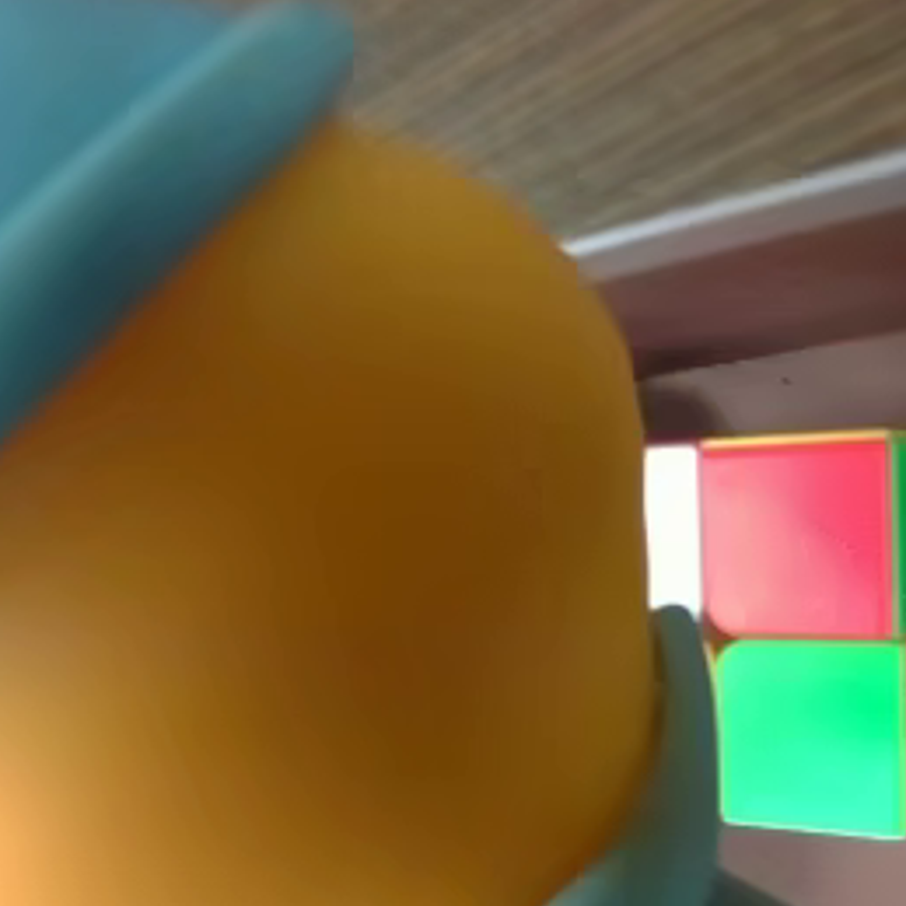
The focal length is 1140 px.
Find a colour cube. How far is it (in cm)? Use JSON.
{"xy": [806, 526], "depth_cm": 13.8}
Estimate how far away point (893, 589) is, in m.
0.133
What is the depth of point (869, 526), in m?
0.134
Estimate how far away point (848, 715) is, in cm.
13.7
